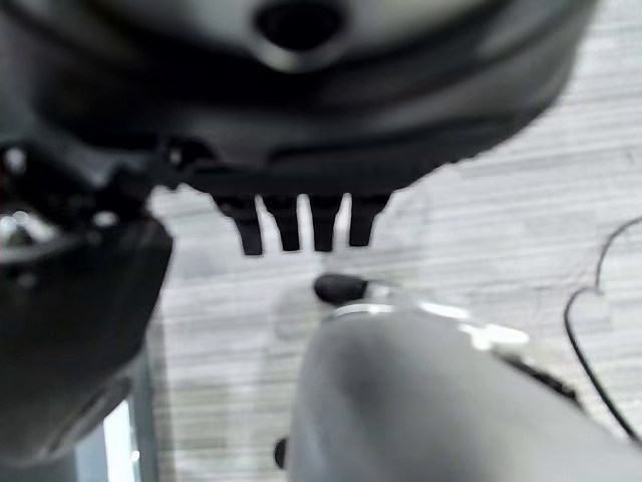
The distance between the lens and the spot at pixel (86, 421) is 10.6cm.
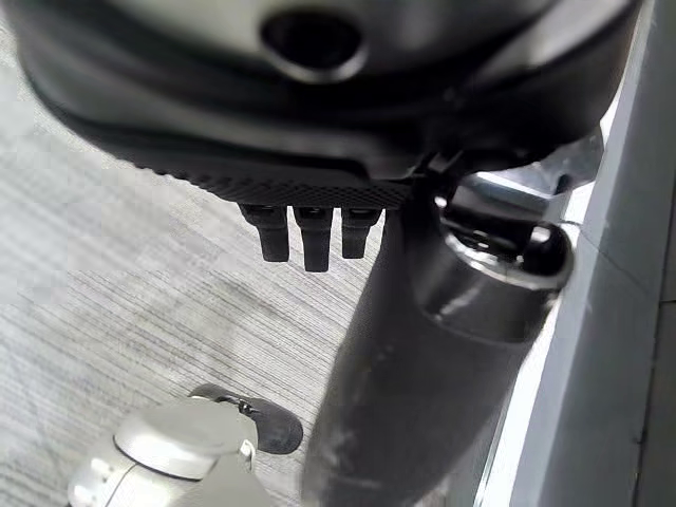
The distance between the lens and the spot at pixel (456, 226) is 7.8cm.
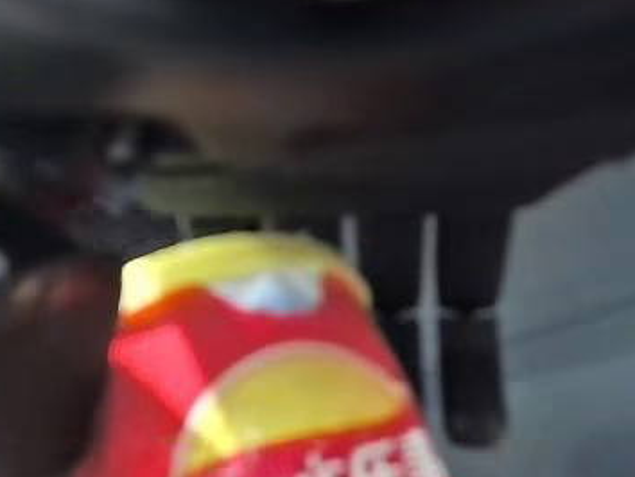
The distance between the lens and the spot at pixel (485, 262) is 13.4cm.
